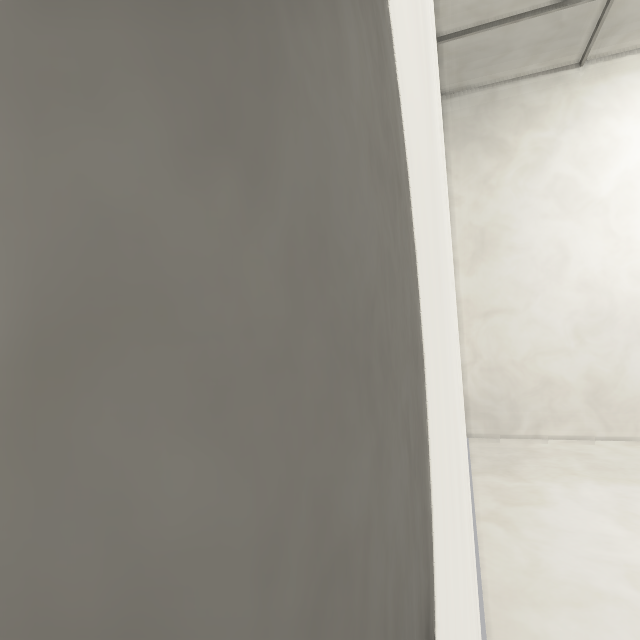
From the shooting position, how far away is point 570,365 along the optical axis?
13.875 ft

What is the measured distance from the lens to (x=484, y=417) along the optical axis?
448.8cm

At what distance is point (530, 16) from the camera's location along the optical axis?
11.544ft

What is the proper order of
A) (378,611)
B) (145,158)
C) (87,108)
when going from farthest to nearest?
(378,611) > (145,158) > (87,108)

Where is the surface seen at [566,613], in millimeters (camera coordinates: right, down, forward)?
(1041, 1239, 1707)

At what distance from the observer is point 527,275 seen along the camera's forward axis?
437.8cm

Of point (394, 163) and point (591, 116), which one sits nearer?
point (394, 163)

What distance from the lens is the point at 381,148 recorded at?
122.8 centimetres

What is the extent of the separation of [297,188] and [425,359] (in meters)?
0.527

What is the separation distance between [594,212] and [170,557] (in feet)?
16.631

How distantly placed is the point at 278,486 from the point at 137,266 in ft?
0.868

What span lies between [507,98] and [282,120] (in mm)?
5037

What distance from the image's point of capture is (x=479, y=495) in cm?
296.0

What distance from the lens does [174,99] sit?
292mm

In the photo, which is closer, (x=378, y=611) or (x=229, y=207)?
(x=229, y=207)

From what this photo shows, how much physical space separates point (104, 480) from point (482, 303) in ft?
15.508

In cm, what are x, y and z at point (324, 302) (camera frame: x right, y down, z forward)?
(0.7, -2.6, 58.9)

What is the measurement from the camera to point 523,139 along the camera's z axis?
14.497ft

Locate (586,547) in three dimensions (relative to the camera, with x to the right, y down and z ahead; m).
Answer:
(1.447, 1.236, 2.195)

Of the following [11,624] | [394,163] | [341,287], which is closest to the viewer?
[11,624]

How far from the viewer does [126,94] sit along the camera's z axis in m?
0.248

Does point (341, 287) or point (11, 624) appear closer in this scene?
point (11, 624)

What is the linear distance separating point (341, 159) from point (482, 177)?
4.398m
